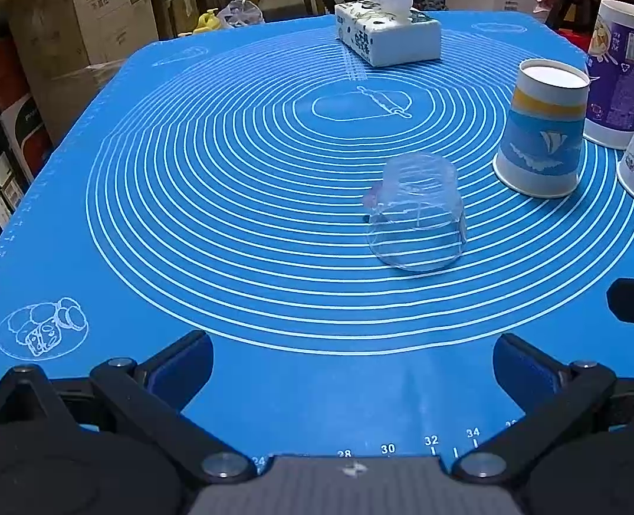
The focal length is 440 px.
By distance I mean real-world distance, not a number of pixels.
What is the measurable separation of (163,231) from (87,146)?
0.206m

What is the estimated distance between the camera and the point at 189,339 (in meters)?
0.133

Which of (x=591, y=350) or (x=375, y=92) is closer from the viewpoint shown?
(x=591, y=350)

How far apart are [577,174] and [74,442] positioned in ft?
1.186

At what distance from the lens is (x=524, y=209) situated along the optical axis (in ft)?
0.929

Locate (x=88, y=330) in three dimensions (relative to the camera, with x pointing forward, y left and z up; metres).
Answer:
(0.251, 0.145, -0.047)

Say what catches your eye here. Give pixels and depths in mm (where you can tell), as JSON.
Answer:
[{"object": "tissue box", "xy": [387, 29], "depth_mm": 442}, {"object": "clear plastic cup", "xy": [417, 220]}, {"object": "blue mat", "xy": [214, 176], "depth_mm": 352}, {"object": "blue sailboat cup", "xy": [544, 135], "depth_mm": 261}, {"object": "purple cup", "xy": [621, 73], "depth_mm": 283}]

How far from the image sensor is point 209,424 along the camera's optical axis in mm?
203

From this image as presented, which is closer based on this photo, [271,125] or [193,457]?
[193,457]

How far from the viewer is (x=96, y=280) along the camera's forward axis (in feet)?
0.921

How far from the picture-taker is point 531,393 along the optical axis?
108 mm

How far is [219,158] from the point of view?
368 millimetres

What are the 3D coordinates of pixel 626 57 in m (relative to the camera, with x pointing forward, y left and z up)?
(0.271, -0.255, 0.164)

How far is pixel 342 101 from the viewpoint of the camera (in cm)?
41.8

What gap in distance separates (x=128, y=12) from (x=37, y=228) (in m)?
1.009

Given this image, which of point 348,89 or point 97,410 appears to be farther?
point 348,89

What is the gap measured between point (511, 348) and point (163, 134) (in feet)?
1.280

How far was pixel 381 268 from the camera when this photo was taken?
262 millimetres
